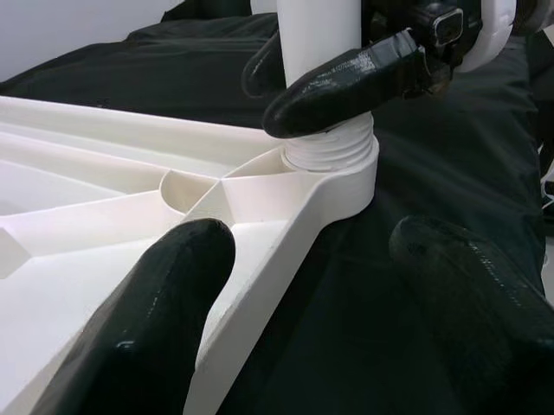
extra depth of the spot at 114,143 over the spot at 325,75 = 140 millimeters
extra depth of the spot at 370,245 over the spot at 406,254 = 110 millimeters
extra depth of the spot at 80,277 over the spot at 396,237 = 98 millimeters
the spot at 321,60 distance to camera = 153 millimeters
